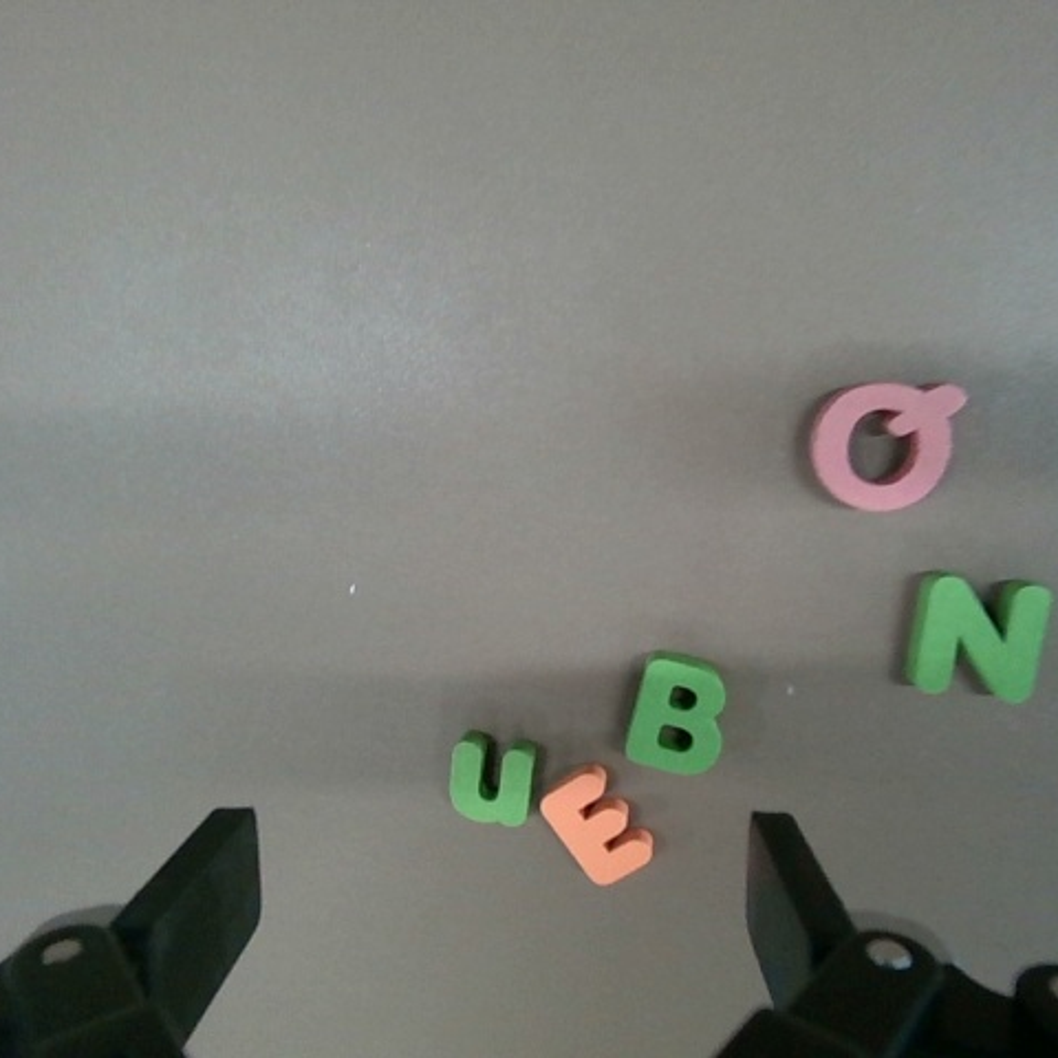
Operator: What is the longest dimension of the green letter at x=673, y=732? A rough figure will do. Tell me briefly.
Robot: Somewhere around 3 cm.
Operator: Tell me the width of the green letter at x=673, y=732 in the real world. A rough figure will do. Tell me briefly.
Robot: My estimate is 2 cm.
